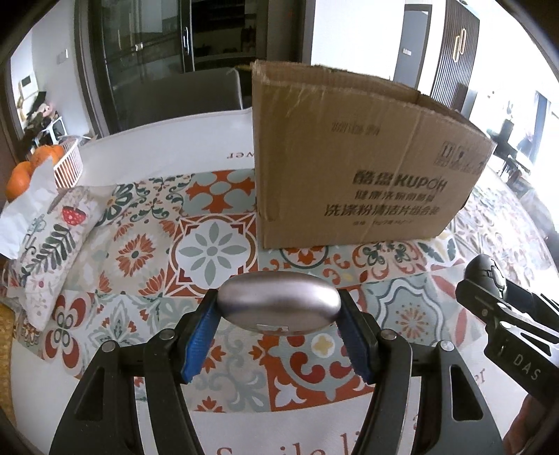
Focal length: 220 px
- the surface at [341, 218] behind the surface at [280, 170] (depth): 4 centimetres
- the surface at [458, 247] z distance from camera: 22 centimetres
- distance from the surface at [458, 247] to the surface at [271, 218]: 26 centimetres
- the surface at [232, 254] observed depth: 21 centimetres
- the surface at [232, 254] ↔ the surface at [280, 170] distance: 10 centimetres
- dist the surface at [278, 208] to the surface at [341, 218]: 6 centimetres
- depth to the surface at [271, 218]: 17 centimetres
